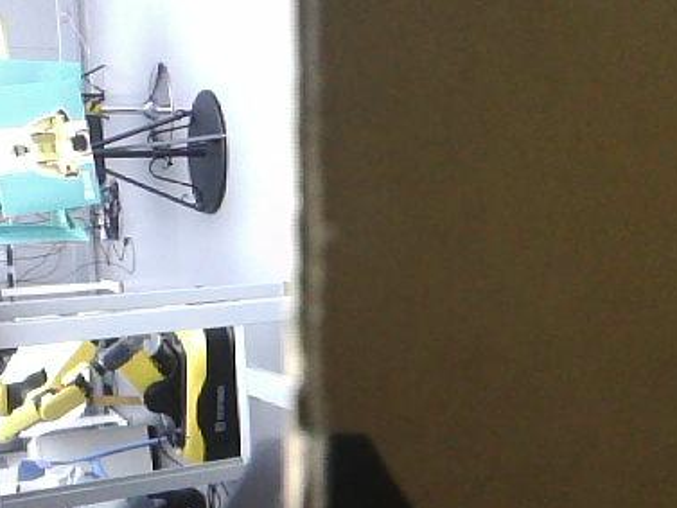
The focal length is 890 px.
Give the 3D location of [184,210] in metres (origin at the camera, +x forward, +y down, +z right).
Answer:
(3.912, -0.191, -0.684)

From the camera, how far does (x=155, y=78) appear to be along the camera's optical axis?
4.252m

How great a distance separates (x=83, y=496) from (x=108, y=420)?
117.5cm

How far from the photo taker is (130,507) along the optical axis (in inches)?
136.86

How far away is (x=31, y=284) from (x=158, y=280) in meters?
1.404

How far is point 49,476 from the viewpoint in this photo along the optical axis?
358.7cm

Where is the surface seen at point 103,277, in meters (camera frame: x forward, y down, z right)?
(5.342, 0.142, -1.426)

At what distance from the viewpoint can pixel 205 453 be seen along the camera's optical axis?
129.81 inches

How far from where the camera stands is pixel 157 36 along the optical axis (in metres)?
4.196

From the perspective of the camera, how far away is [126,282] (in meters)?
4.913

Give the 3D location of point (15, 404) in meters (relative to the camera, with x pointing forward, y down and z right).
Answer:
(3.245, 0.558, -1.192)

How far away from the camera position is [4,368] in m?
3.332

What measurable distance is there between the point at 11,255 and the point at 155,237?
1429 mm

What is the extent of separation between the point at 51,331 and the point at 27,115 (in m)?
1.777

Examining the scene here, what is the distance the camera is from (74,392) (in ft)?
10.163

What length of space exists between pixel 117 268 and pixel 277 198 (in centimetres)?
234.8

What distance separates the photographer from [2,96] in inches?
124.71
